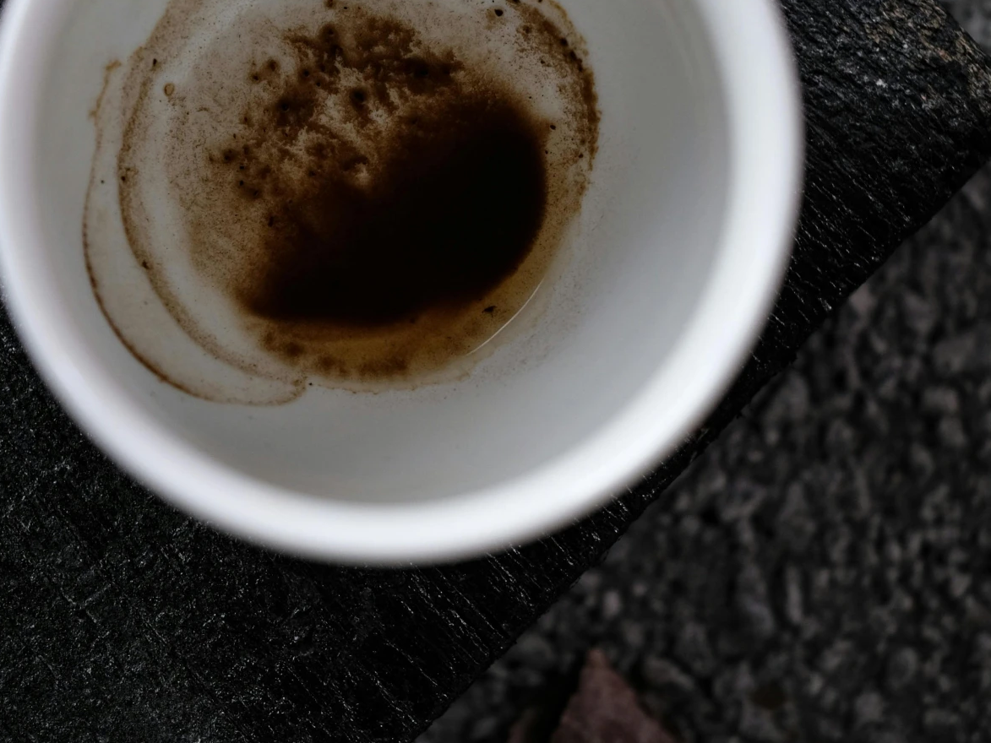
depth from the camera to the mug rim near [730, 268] 19.2 cm
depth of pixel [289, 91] 22.9 cm
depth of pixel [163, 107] 22.0 cm
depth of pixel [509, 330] 22.2 cm
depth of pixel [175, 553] 23.4 cm
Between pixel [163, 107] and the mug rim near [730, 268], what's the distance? 6.6 cm
